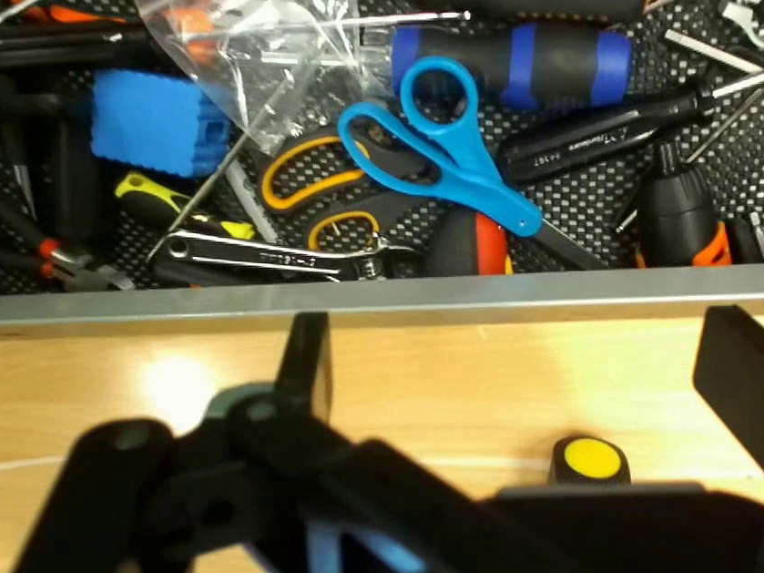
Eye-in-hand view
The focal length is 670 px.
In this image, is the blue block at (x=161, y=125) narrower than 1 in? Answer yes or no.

No.

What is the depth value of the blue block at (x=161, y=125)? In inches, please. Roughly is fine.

15 in.

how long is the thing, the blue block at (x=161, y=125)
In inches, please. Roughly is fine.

3 in.

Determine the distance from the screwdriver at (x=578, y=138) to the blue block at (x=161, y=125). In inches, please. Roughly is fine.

9 in.

